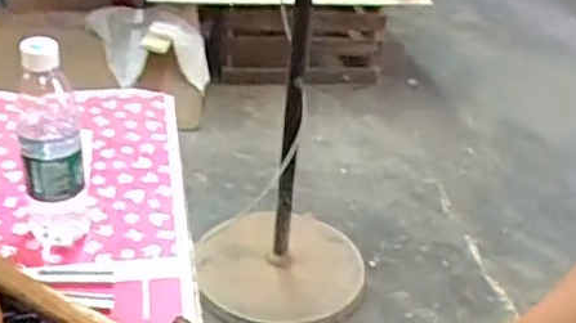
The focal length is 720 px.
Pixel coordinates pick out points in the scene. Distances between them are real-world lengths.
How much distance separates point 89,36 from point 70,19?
9.75 inches

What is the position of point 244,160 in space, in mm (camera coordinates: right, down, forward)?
(-129, -4, 2102)

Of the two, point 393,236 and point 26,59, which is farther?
point 393,236

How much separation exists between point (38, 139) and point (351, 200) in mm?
1292

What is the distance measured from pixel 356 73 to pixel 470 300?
3.803 feet

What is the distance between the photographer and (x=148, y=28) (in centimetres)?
217.3

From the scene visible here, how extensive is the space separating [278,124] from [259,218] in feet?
2.145

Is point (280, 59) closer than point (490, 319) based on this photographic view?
No

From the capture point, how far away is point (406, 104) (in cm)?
228.9

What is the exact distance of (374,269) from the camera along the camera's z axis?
1.708 meters

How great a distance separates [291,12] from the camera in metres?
2.143

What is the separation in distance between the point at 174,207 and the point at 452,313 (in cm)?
95.7

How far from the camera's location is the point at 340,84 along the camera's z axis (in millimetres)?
2567

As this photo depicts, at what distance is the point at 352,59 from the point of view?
2592 mm

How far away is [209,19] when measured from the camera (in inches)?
93.04

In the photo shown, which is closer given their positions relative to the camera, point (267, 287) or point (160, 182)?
point (160, 182)

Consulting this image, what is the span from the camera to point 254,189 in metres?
1.984

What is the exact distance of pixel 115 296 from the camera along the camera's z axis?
0.718 m

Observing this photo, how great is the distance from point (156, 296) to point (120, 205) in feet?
0.501

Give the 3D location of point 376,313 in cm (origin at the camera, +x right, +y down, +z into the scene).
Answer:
(19.5, 33.4, 157.4)

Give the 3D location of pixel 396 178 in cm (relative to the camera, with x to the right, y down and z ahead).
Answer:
(30.5, 4.7, 201.7)

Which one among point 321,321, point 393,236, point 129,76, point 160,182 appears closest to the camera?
point 160,182

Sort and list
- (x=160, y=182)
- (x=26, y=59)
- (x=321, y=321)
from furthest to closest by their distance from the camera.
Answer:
(x=321, y=321) → (x=160, y=182) → (x=26, y=59)
